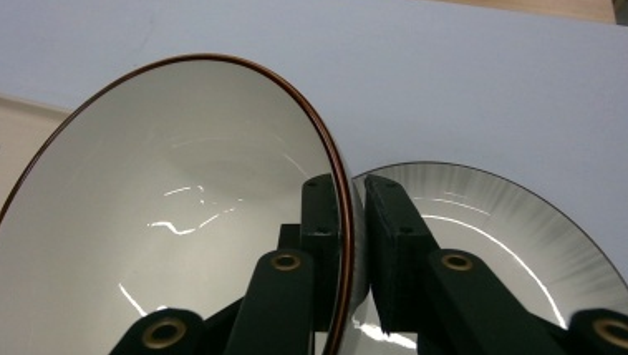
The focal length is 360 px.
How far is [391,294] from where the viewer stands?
7.5cm

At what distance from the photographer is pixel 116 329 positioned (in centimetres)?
14.8

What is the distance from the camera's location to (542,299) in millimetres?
191

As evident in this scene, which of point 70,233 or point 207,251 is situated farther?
point 207,251

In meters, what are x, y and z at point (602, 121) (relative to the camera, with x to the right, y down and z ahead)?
(0.212, -0.041, 0.261)

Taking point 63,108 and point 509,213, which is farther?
point 63,108

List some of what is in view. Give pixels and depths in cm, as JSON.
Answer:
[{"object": "white bowl", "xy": [166, 233], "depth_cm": 16.8}]

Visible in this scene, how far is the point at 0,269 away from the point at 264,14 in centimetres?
30.8

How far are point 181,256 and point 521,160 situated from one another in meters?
0.225

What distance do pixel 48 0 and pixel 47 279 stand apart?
0.392 meters

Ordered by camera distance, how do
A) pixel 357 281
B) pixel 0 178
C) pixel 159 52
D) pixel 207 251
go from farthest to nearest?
pixel 159 52 > pixel 0 178 > pixel 207 251 > pixel 357 281

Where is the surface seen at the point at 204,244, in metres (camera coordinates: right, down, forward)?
(-0.051, 0.031, 0.168)

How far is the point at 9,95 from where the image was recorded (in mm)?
312

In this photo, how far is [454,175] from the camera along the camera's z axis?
0.695ft

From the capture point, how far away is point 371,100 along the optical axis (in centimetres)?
28.5

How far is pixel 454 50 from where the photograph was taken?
311mm

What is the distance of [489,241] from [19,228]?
0.734ft

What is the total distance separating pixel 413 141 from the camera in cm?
26.0
